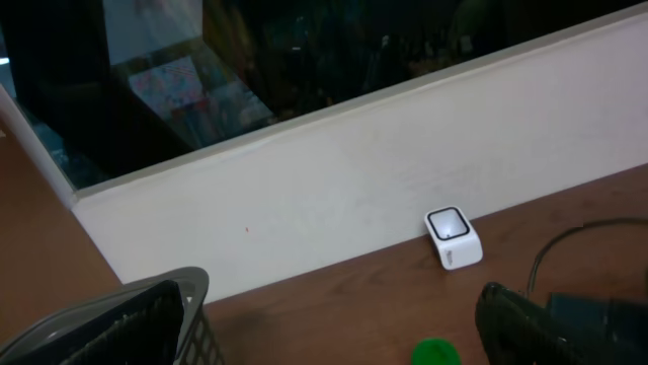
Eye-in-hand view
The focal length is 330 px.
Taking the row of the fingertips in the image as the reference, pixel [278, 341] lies below it.
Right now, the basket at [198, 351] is 15.2 in from the gripper tips.
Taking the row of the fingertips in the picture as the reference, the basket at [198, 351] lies below it.
